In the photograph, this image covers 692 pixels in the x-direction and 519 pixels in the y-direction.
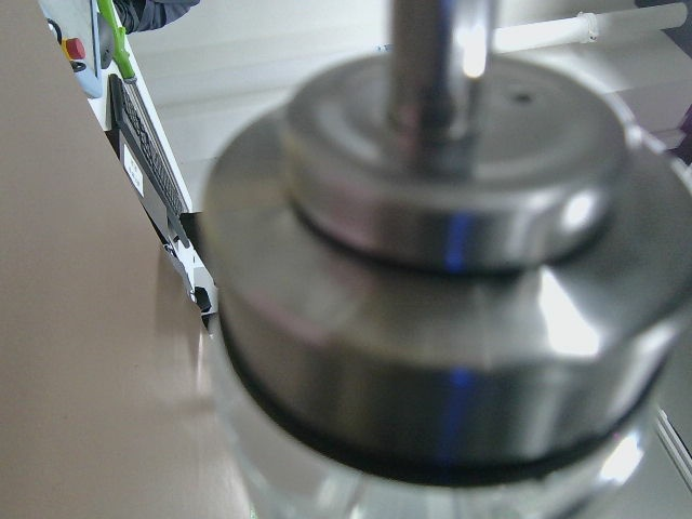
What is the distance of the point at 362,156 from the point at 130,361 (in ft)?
1.525

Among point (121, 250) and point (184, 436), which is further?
point (184, 436)

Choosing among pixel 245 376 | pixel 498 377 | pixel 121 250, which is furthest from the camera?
pixel 121 250

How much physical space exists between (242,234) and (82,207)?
393mm

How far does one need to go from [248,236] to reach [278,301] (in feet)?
0.090

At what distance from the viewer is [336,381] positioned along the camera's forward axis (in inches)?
5.28

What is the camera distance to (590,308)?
144 mm

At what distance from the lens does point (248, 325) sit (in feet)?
0.474

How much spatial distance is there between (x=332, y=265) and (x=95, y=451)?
376 millimetres

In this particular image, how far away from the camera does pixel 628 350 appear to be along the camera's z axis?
0.472ft

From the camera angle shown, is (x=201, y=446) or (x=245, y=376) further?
(x=201, y=446)

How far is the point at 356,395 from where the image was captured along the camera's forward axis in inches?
5.29

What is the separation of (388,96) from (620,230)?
89 millimetres

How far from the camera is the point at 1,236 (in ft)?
1.100

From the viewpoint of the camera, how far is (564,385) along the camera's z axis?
0.135 meters

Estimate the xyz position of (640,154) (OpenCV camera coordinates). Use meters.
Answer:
(0.118, -0.042, 0.201)

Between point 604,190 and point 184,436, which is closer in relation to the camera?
point 604,190

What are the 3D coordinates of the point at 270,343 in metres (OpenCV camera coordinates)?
(-0.022, 0.024, 0.141)

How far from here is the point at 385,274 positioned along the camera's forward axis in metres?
0.139

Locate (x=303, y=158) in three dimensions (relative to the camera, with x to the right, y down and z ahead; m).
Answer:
(-0.014, -0.031, 0.155)

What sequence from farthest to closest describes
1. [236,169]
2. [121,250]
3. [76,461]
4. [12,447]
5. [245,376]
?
[121,250] > [76,461] > [12,447] > [236,169] > [245,376]

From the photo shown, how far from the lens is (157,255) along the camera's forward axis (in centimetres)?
70.4

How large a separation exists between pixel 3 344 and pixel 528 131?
33.0 centimetres
